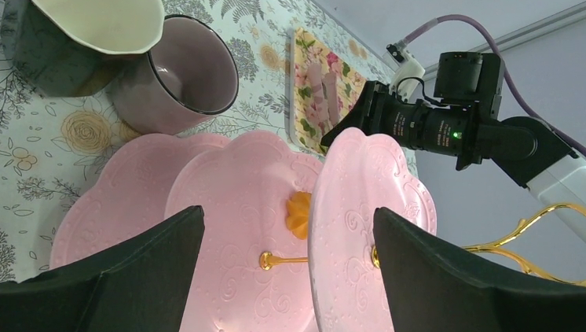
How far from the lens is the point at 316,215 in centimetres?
15.6

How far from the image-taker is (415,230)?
11.1 centimetres

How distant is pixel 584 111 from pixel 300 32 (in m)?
0.608

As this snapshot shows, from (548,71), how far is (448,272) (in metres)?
0.881

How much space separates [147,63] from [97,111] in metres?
0.084

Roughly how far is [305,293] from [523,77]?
77.6 centimetres

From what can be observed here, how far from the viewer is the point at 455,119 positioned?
0.388m

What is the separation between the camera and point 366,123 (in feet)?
1.499

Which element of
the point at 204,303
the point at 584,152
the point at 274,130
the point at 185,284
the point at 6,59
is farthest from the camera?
the point at 274,130

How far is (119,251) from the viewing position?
0.092 metres

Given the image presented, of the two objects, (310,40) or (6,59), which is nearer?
(6,59)

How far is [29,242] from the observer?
244 mm

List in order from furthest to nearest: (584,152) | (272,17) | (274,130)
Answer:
(272,17), (274,130), (584,152)

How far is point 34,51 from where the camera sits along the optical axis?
212 millimetres

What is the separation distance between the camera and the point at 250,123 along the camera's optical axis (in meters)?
0.441

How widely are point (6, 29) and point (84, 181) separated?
0.391ft

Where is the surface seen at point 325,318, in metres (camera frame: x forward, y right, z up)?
(0.143, 0.014, -0.065)

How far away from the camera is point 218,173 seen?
239mm

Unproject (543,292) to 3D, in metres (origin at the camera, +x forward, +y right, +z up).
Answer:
(0.056, 0.042, -0.021)

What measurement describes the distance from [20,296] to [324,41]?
0.648m

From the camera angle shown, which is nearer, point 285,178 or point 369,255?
point 369,255

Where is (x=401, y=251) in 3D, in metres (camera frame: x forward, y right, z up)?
(0.111, 0.036, -0.028)

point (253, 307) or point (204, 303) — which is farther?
point (253, 307)
